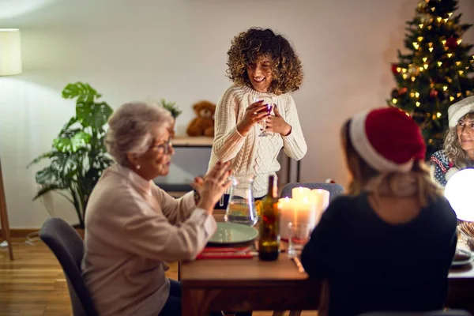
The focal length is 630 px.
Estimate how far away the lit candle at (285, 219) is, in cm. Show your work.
Opposite edges: (287, 197), (286, 240)
Real span ~ 16.0 cm
Span in the image = sqrt((287 - 286)**2 + (240 - 197)**2) = 43 px
Distance from the camera = focal length * real span / span in the image = 630 * 16.0 / 43 = 234.4 cm
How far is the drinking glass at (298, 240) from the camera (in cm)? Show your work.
Opposite edges: (293, 222), (292, 258)
Real span ~ 13.1 cm
Span in the image = sqrt((293 - 292)**2 + (258 - 222)**2) = 36 px
Distance from the camera = focal length * real span / span in the image = 630 * 13.1 / 36 = 229.2 cm
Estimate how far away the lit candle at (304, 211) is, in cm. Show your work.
Opposite edges: (305, 195), (311, 229)
Real span ~ 12.3 cm
Span in the image = sqrt((311 - 305)**2 + (229 - 195)**2) = 35 px
Distance from the camera = focal length * real span / span in the image = 630 * 12.3 / 35 = 221.4 cm
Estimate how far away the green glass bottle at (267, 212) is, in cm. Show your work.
Opposite edges: (270, 175), (269, 261)
Real span ~ 29.9 cm
Span in the image = sqrt((270 - 269)**2 + (261 - 175)**2) = 86 px
Distance from the camera = focal length * real span / span in the image = 630 * 29.9 / 86 = 219.0 cm
